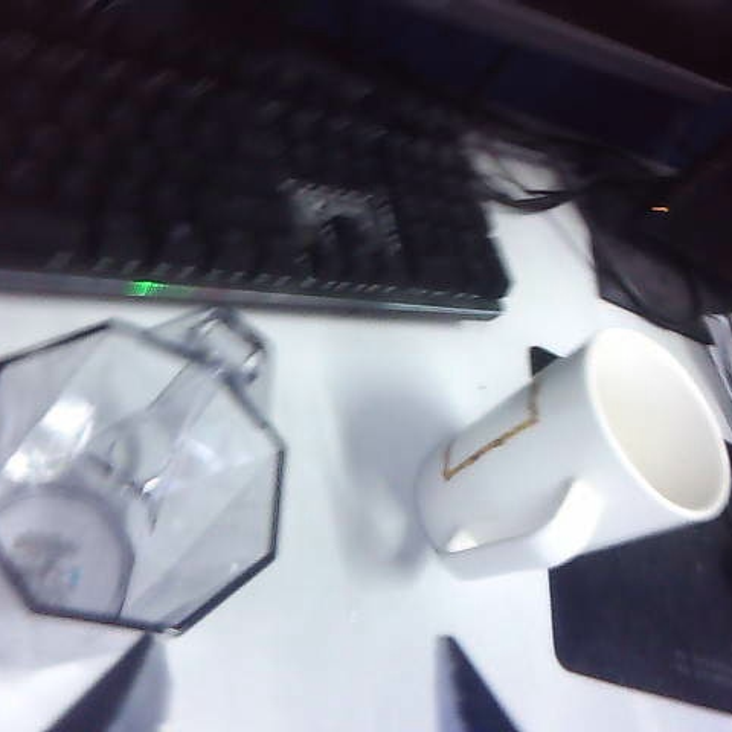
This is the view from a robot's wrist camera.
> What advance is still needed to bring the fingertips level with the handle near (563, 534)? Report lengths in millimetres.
~127 mm.
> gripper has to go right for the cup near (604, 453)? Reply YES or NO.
YES.
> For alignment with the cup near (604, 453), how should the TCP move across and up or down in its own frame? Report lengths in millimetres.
Right: 96 mm and down: 73 mm.
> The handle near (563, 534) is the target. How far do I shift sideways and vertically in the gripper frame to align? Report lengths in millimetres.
Right: 80 mm and down: 96 mm.
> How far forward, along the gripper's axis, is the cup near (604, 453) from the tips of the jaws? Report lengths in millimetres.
~145 mm.
